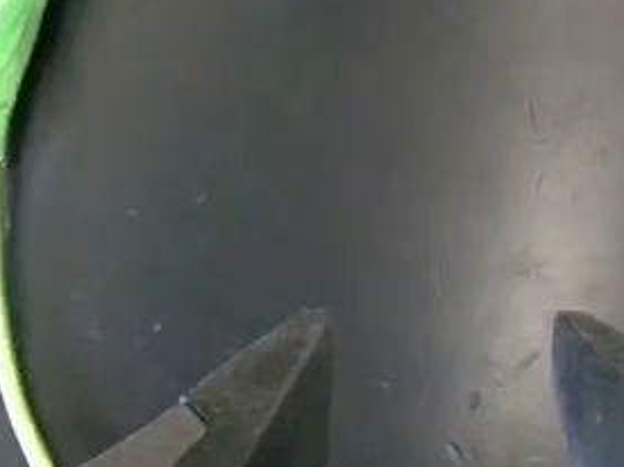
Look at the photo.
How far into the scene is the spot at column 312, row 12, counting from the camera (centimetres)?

~23.2 cm.

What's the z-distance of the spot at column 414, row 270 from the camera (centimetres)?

~19.7 cm.

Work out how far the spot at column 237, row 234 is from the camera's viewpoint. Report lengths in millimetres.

~208 mm.

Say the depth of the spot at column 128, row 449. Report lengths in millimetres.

~67 mm.

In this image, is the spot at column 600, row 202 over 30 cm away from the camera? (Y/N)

N.

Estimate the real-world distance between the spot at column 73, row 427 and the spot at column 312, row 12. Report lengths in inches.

~5.5 in.

